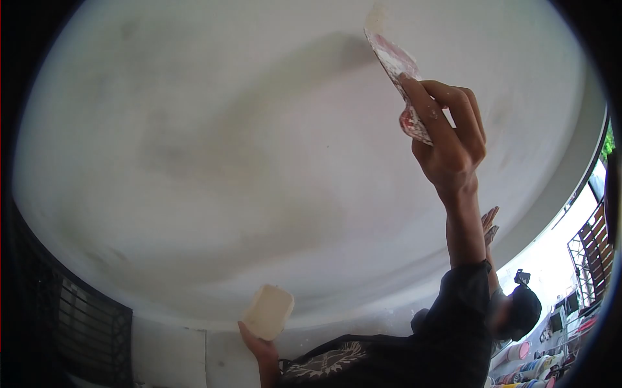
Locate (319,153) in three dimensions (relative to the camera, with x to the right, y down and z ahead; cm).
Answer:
(0.5, -6.4, 27.3)

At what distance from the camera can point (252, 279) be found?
1.718ft

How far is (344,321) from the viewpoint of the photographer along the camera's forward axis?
1.14 m

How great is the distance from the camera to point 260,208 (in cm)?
33.1

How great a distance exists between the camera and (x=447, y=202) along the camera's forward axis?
0.20 meters

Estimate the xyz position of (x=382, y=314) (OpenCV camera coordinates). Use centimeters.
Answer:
(50.0, 87.8, 126.0)

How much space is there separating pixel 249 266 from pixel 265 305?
10.7 cm

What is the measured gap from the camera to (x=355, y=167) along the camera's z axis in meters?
0.30

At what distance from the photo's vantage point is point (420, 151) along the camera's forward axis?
0.17 metres

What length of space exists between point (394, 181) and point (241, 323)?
45.8 cm

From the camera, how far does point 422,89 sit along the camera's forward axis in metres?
0.13

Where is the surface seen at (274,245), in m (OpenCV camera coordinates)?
(-0.093, 0.103, 0.427)

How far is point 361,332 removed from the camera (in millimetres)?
1183

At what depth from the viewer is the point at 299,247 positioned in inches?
18.04
